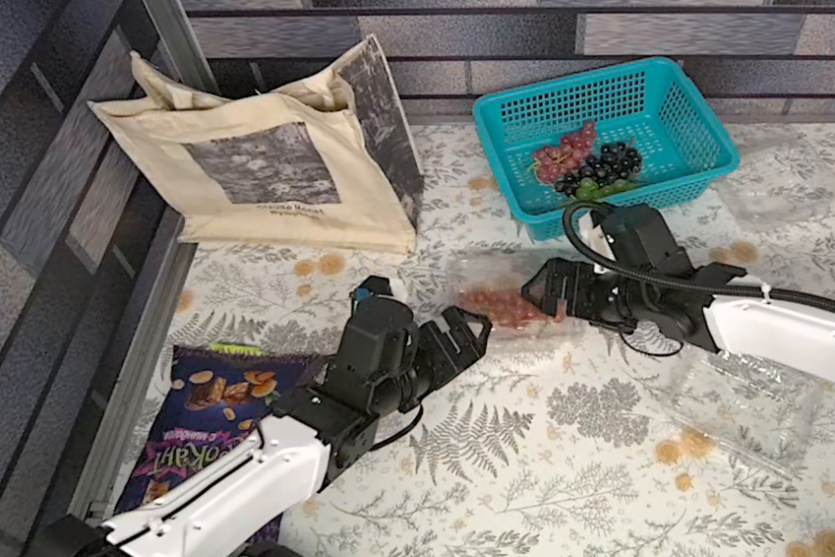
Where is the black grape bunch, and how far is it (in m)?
(613, 160), 1.133 m
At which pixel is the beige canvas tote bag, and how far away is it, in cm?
(331, 158), 94.9 cm
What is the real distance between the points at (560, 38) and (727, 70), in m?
0.30
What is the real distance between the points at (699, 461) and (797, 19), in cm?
68.9
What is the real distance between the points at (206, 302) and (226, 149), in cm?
24.3
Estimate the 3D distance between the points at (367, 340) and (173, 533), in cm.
22.5
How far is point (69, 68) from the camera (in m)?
0.88
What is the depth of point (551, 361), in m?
0.96
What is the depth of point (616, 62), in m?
1.18
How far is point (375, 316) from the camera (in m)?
0.68
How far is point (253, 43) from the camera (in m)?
1.15
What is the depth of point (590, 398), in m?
0.92
